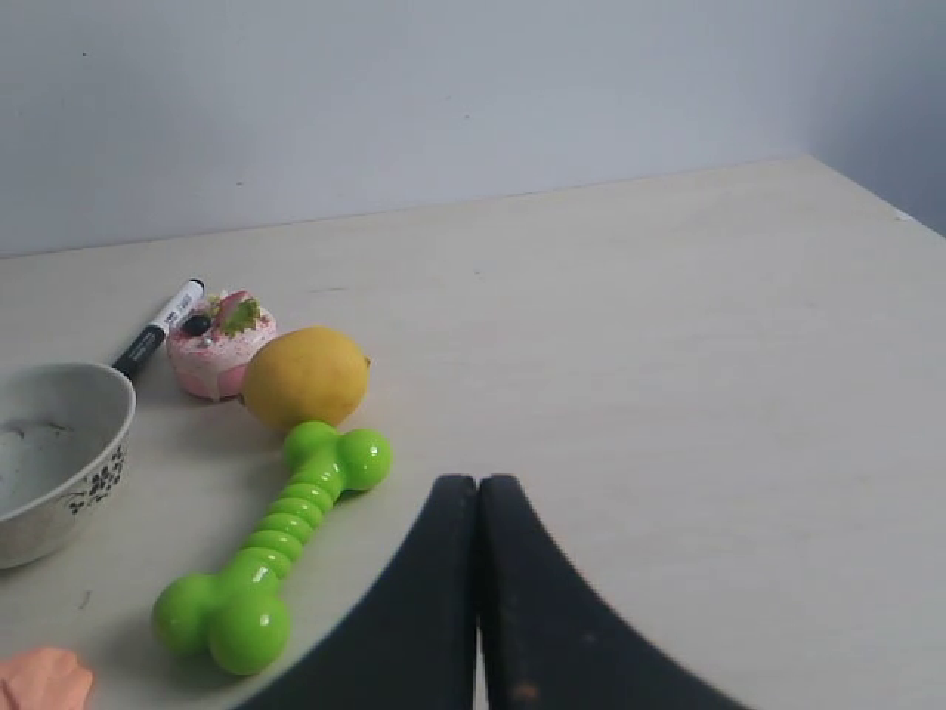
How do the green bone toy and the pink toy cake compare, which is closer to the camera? the green bone toy
